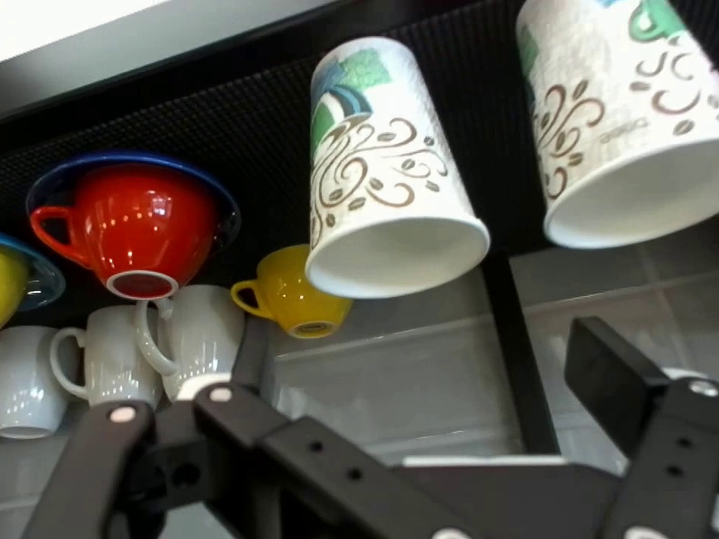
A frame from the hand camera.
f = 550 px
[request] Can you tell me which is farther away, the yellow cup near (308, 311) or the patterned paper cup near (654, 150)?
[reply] The yellow cup.
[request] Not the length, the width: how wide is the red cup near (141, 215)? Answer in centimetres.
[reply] About 9.1 cm.
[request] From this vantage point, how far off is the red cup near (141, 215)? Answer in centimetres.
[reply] About 33.3 cm.
